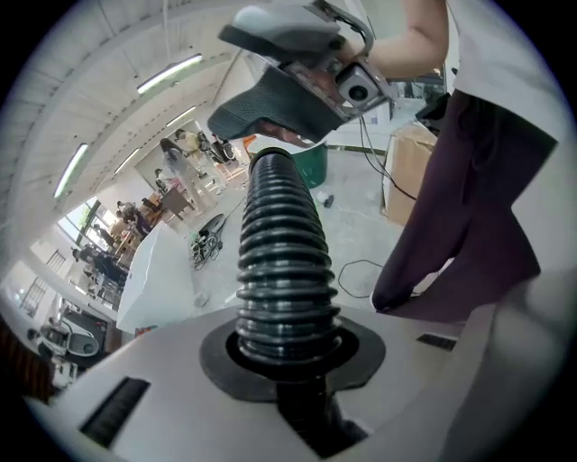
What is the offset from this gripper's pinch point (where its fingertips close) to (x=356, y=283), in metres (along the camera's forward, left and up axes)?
(0.714, -0.451, -0.283)

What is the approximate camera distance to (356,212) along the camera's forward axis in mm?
1180

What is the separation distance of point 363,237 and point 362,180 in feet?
2.712

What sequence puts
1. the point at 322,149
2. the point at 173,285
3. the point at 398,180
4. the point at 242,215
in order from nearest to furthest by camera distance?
the point at 398,180 → the point at 173,285 → the point at 322,149 → the point at 242,215

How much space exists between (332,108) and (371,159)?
86.97 inches

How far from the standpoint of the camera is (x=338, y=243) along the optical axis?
1.060 meters

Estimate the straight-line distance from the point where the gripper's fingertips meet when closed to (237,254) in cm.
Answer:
142.3

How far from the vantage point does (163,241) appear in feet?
4.606

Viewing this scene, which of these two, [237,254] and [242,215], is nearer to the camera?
[237,254]

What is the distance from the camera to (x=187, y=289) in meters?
1.237

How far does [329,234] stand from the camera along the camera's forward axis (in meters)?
1.146

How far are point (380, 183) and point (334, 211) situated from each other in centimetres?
67.6

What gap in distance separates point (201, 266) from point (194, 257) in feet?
0.652

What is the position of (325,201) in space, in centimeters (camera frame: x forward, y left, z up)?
(135.6, -38.5, 32.5)

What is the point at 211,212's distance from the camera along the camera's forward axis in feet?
7.945

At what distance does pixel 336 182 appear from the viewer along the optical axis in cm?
157.2

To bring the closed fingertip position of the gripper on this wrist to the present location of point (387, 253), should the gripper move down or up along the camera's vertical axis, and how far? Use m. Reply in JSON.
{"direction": "down", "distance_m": 0.090}

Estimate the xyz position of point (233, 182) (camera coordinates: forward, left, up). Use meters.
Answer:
(3.014, 1.269, 1.202)

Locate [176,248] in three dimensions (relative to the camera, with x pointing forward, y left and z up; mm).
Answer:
(1587, 1543, -212)

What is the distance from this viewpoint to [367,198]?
1.240 metres

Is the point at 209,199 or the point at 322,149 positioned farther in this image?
the point at 209,199

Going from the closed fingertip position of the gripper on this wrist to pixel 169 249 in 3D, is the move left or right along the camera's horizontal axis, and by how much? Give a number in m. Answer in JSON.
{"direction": "left", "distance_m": 1.505}

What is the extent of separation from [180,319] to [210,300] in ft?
1.410

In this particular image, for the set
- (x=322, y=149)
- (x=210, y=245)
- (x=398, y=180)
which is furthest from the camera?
(x=210, y=245)

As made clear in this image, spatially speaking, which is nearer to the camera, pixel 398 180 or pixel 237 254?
pixel 398 180

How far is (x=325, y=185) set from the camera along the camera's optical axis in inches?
63.26

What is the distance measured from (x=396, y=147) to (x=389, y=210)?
0.498 m
